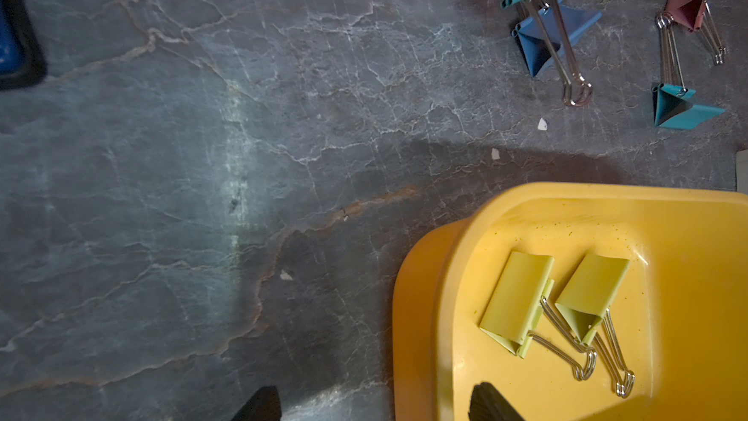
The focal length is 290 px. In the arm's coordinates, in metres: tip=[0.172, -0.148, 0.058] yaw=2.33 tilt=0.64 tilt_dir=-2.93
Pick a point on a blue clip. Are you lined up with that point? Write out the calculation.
Blue clip: pixel (578, 18)
Going straight down, the gripper lands at: (339, 350)
Error right in the picture ≈ 0.158 m
Error up in the picture ≈ 0.193 m
Picture right, in the arm's axes = (cos(yaw), sin(yaw)) = (cos(2.33), sin(2.33)) = (-0.688, 0.725)
Picture up, in the arm's axes = (-sin(yaw), cos(yaw)) = (-0.725, -0.688)
Move = error right * picture right + error up * picture up = 0.158 * (-0.688, 0.725) + 0.193 * (-0.725, -0.688) = (-0.249, -0.018) m
New position = tip + move = (0.172, -0.148) + (-0.249, -0.018) = (-0.077, -0.166) m
Distance to move = sqrt((-0.249)^2 + (-0.018)^2) = 0.250 m
Lined up (within 0.02 m)? 0.250 >= 0.02, so no
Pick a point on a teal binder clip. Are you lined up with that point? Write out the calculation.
Teal binder clip: pixel (677, 114)
Going straight down, the gripper lands at: (339, 350)
Error right in the picture ≈ 0.280 m
Error up in the picture ≈ 0.153 m
Picture right, in the arm's axes = (cos(yaw), sin(yaw)) = (cos(2.33), sin(2.33)) = (-0.688, 0.725)
Picture up, in the arm's axes = (-sin(yaw), cos(yaw)) = (-0.725, -0.688)
Move = error right * picture right + error up * picture up = 0.280 * (-0.688, 0.725) + 0.153 * (-0.725, -0.688) = (-0.304, 0.098) m
New position = tip + move = (0.172, -0.148) + (-0.304, 0.098) = (-0.132, -0.050) m
Distance to move = sqrt((-0.304)^2 + 0.098^2) = 0.319 m
Lined up (within 0.02 m)? 0.319 >= 0.02, so no
